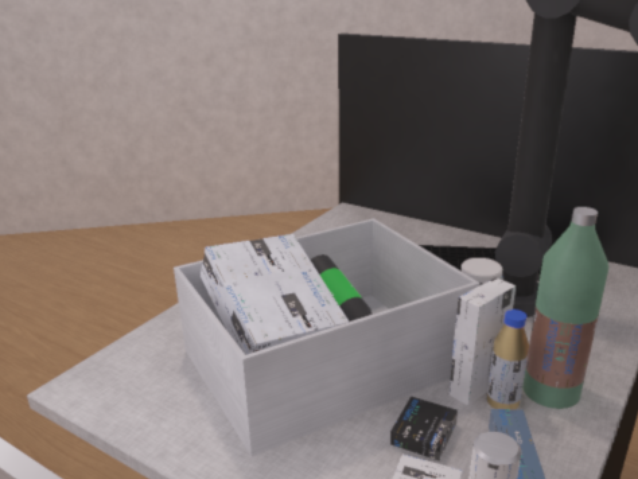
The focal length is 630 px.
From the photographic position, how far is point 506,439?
71.9 cm

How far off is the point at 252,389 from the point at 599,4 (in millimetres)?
751

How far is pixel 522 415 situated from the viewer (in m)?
0.90

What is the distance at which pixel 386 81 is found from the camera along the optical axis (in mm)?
1545

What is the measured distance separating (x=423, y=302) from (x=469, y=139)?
666 mm

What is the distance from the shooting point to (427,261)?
1081 millimetres

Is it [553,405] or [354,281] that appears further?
[354,281]

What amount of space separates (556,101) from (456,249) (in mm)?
471

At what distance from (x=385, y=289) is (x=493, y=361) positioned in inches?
12.72

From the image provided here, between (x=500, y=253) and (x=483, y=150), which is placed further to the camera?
(x=483, y=150)

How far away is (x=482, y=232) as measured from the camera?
1.55m

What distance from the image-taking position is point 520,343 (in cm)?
91.1

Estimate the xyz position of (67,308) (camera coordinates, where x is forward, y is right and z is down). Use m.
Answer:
(2.624, -1.062, 0.294)

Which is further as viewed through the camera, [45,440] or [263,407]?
[45,440]

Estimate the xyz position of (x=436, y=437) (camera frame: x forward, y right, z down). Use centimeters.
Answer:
(87.0, 16.5, 27.9)

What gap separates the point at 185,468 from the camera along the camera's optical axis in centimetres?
86.1

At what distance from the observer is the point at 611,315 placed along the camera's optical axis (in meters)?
1.20

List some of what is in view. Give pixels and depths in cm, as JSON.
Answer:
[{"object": "box", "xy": [424, 428], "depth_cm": 88.8}]
